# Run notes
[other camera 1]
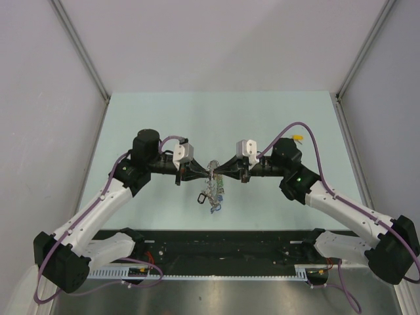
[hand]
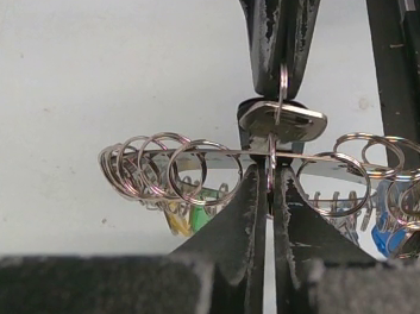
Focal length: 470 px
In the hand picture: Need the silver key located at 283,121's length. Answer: about 0.029 metres
